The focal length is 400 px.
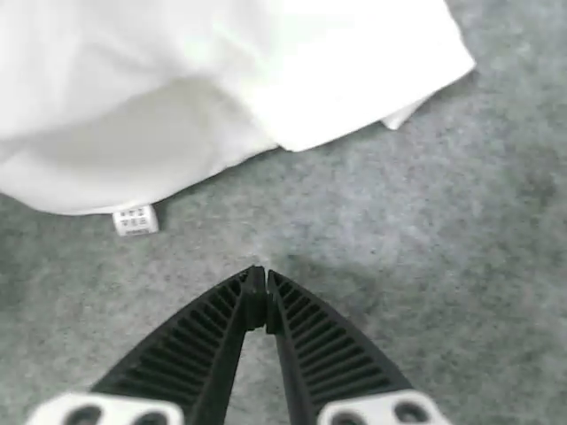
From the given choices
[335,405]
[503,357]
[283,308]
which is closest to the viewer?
[335,405]

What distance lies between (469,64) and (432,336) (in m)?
0.088

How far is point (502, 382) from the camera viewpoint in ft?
0.429

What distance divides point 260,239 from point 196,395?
64mm

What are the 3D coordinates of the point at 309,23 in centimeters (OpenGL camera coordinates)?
(0.5, 5.6, -11.8)

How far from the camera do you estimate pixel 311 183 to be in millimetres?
139

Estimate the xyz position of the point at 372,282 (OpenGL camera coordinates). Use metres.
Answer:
(0.027, -0.024, -0.135)

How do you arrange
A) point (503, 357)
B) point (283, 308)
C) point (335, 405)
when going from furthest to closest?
point (503, 357) > point (283, 308) > point (335, 405)

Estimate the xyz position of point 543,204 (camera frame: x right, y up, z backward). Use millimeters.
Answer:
(85, 3, -136)

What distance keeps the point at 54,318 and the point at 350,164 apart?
0.378 feet

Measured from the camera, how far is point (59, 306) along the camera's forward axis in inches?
5.44

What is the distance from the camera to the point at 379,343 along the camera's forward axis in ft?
0.438

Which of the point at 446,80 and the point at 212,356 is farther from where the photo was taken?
the point at 446,80

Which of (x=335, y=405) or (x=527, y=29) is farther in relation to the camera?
(x=527, y=29)

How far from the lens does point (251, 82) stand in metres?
0.119

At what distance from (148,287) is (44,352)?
42 mm

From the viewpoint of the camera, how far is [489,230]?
0.446 ft

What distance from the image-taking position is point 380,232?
13.7 centimetres

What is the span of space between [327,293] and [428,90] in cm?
7.2

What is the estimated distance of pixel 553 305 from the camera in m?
0.133

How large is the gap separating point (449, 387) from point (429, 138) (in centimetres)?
8.4

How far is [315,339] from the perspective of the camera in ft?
0.314

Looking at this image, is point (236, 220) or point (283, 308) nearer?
point (283, 308)
